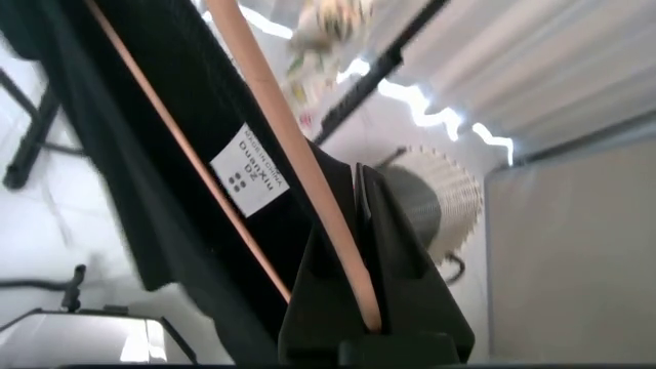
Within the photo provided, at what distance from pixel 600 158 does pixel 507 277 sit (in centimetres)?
57.4

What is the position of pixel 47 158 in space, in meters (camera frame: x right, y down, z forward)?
(-0.788, -0.069, 0.934)

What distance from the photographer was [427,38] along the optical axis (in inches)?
46.12

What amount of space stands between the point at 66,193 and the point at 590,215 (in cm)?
172.8

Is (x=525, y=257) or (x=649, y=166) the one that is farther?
(x=525, y=257)

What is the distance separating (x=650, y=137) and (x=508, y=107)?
1.524 feet

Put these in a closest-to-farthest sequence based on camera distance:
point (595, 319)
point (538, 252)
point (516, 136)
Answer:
point (595, 319) < point (538, 252) < point (516, 136)

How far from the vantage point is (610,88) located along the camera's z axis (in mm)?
1149

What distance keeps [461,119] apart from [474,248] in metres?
0.595

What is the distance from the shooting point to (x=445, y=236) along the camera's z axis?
0.950 meters

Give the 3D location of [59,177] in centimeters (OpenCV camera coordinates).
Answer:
(-75.3, -1.3, 93.4)

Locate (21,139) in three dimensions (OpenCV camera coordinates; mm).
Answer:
(-850, -119, 918)

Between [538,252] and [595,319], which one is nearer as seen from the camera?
[595,319]

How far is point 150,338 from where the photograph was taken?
2.280 feet

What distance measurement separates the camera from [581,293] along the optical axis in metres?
1.133

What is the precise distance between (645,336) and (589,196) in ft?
1.562

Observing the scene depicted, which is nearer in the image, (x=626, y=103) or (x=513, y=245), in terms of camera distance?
(x=626, y=103)

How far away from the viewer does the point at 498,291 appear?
1.383 metres

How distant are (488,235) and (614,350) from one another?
58.2cm

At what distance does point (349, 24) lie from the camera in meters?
0.443

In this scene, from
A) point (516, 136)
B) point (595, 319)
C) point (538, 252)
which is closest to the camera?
point (595, 319)

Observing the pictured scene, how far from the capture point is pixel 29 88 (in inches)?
37.82

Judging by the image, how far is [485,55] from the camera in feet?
3.805
